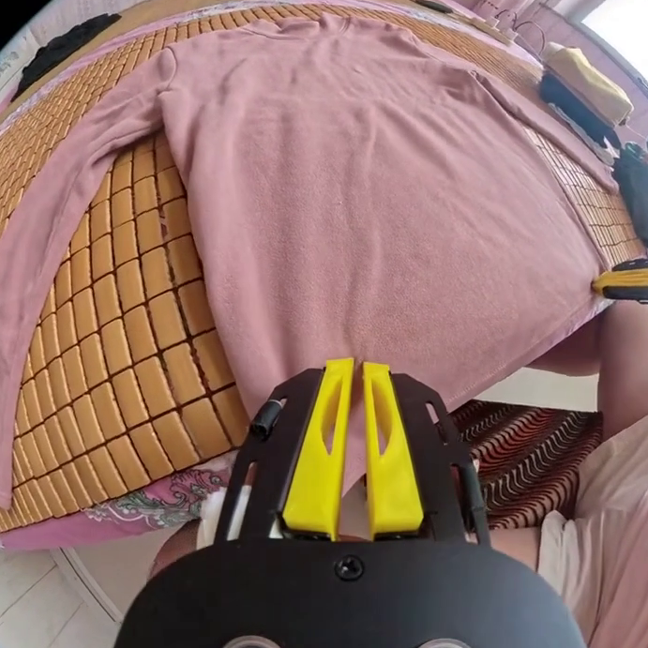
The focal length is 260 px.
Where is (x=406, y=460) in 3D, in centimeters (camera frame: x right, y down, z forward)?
(2.4, 4.0, 6.8)

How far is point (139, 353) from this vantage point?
0.152 m

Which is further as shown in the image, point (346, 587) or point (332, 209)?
point (332, 209)

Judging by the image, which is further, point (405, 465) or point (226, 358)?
point (226, 358)

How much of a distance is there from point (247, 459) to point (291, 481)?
1.6cm

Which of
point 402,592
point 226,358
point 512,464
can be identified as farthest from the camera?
point 512,464

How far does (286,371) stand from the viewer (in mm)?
158

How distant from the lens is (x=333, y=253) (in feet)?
0.580

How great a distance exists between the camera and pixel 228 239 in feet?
0.542

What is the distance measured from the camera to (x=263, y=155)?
0.190m

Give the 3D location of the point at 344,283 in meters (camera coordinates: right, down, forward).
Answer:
(0.013, -0.027, 0.173)

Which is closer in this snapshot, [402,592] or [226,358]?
[402,592]

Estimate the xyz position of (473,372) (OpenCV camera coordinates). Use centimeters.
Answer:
(11.8, 3.6, 18.4)

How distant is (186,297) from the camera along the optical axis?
164 millimetres

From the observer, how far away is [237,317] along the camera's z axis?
0.155 m

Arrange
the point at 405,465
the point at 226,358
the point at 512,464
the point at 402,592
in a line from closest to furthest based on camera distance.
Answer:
the point at 402,592, the point at 405,465, the point at 226,358, the point at 512,464

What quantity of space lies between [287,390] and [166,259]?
139 mm

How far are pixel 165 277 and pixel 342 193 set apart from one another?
0.457ft

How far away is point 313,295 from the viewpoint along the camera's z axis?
168 mm

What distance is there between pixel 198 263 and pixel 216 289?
0.105ft

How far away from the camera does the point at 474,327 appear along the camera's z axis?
185 millimetres

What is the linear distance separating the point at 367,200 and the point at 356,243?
0.041m

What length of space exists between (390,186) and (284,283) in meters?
0.120
